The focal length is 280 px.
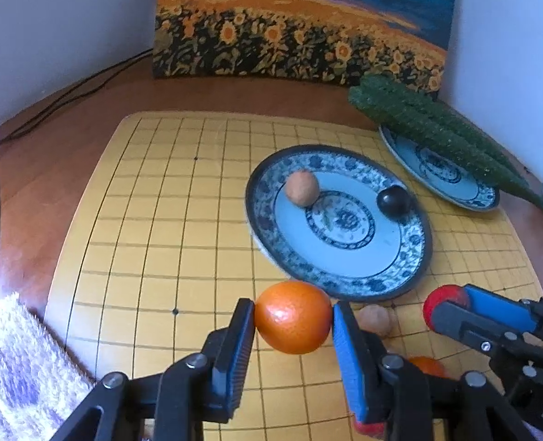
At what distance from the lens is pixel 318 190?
204mm

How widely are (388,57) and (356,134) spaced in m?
0.21

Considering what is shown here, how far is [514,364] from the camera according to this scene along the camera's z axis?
0.234ft

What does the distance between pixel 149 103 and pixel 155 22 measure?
0.13m

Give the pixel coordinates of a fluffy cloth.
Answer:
(13, 381)

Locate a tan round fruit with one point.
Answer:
(301, 188)

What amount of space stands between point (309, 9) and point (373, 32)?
0.11 m

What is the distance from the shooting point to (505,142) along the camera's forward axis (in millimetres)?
426

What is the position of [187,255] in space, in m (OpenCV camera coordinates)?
(-0.055, 0.022, 0.175)

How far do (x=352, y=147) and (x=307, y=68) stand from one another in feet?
0.58

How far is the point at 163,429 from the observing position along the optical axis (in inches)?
1.90

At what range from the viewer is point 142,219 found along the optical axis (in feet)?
0.61

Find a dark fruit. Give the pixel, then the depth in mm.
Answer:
(393, 200), 203 mm

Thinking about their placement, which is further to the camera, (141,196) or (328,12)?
(328,12)

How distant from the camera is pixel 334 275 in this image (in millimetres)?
176

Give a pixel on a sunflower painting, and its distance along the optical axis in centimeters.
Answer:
(302, 14), 32.2 centimeters

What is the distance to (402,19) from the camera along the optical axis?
34.0 centimetres

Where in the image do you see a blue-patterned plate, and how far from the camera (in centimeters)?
(266, 179), 21.4 centimeters

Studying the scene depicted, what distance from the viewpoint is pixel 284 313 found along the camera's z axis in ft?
0.36

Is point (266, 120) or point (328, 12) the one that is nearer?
point (266, 120)

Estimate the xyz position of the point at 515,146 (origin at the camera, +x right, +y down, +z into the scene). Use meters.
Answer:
(0.508, -0.167, 0.411)
